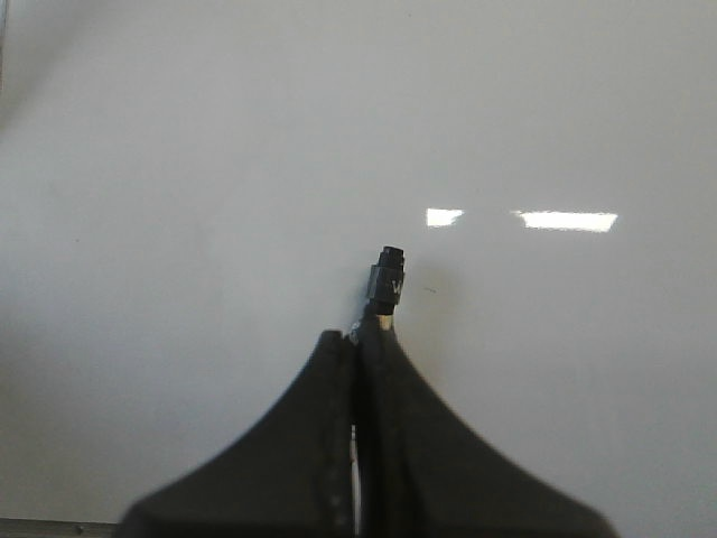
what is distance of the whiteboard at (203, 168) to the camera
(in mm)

Close to 369 mm.

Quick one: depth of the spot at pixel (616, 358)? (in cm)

Depth: 34.8 cm.

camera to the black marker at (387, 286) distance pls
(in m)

Close to 0.337 m.

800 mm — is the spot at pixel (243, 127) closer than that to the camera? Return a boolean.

True

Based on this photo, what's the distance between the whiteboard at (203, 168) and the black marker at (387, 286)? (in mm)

approx 147 mm

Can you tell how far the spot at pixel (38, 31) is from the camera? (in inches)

Close to 15.0 in.

